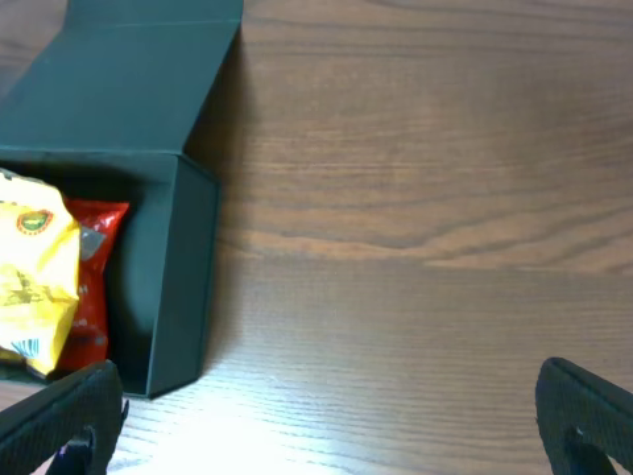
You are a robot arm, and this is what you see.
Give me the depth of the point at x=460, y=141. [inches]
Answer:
Somewhere near 14.5 inches.
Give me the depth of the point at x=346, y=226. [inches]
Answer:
Somewhere near 14.7 inches.
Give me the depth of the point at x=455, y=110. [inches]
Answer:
Somewhere near 14.7 inches.
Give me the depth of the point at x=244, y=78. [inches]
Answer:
Somewhere near 16.3 inches.
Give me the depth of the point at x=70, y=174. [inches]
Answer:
Somewhere near 15.6 inches.
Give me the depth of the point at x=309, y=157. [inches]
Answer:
Somewhere near 15.4 inches.
